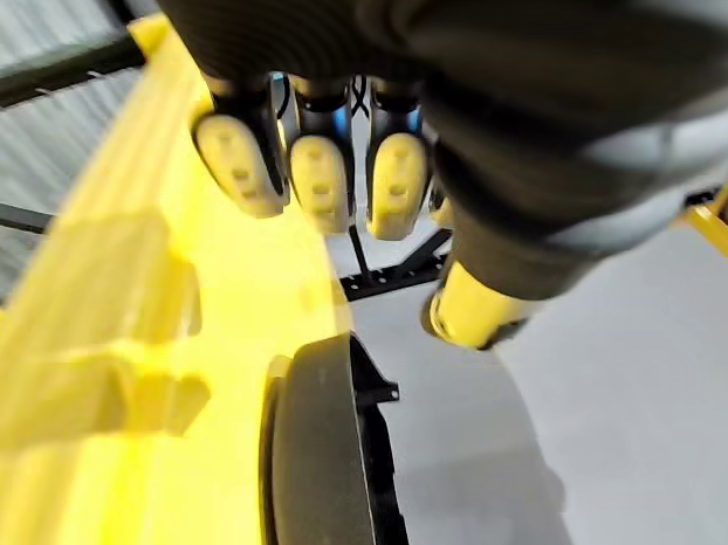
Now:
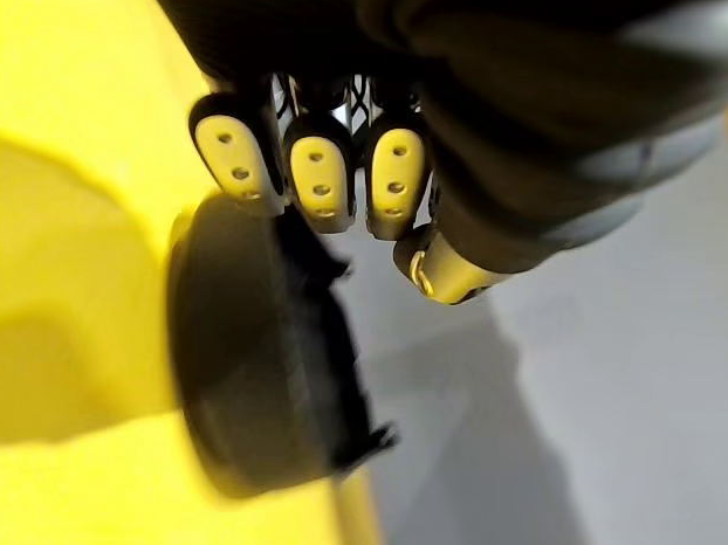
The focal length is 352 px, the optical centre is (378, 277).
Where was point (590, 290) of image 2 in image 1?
[639, 425]
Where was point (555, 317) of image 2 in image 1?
[602, 451]
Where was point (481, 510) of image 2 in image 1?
out of view
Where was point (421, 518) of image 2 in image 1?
out of view
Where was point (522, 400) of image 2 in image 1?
out of view
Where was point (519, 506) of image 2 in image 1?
out of view
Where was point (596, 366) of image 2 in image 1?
[649, 514]
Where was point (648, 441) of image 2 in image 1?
out of view
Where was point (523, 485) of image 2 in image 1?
out of view
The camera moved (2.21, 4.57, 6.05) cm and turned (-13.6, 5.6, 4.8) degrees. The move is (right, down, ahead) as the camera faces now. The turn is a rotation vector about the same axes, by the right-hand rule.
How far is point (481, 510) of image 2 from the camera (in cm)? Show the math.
Same point in image 1: out of view, so can't triangulate
Estimated depth: about 56.8 cm
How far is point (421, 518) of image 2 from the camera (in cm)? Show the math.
Same point in image 1: out of view, so can't triangulate
Estimated depth: about 56.6 cm
